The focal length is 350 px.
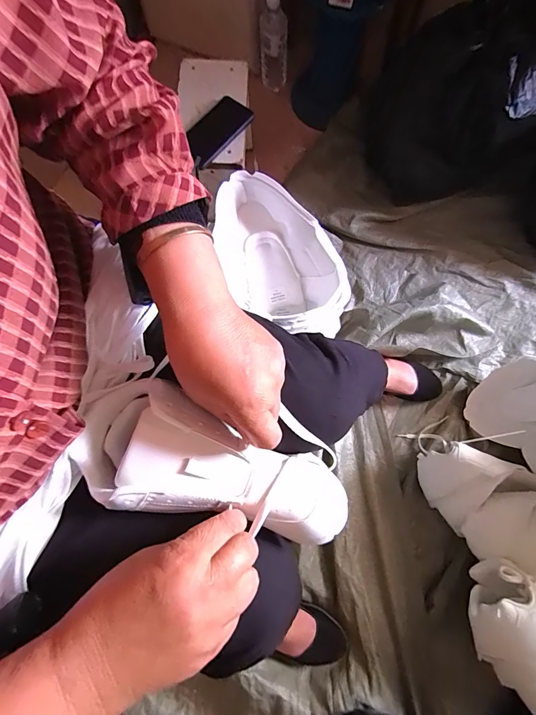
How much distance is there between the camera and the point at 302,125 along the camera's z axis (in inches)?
36.89

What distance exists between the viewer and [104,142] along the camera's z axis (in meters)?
0.245

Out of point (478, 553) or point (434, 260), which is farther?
point (434, 260)

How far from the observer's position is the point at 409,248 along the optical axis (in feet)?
2.783

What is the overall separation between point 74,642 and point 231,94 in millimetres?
870

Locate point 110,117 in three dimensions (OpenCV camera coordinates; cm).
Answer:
(-10.5, -16.5, 24.4)

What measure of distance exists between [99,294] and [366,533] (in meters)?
0.674

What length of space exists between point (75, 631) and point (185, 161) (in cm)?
31.9

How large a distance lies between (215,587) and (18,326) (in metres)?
0.196

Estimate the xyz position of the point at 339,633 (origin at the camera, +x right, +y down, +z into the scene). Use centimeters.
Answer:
(14.4, 52.5, 67.7)

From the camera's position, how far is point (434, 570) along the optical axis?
0.695m

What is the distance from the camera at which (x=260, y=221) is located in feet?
1.656

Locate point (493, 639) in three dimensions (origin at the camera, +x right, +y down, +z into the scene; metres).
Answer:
(0.376, 0.463, 0.562)

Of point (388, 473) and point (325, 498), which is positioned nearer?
point (325, 498)

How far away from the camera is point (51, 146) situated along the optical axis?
270 mm

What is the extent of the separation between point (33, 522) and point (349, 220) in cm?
82.2

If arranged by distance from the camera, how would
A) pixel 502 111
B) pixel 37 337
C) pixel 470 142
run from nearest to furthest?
pixel 37 337 → pixel 502 111 → pixel 470 142

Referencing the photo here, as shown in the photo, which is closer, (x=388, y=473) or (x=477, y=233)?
(x=388, y=473)

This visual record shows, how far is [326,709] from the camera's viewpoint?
24.86 inches

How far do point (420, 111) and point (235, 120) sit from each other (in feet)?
1.293

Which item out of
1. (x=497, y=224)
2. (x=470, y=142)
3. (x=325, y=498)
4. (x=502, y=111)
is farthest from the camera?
(x=497, y=224)

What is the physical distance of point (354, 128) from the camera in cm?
85.3

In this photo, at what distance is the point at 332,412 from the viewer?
0.336 meters
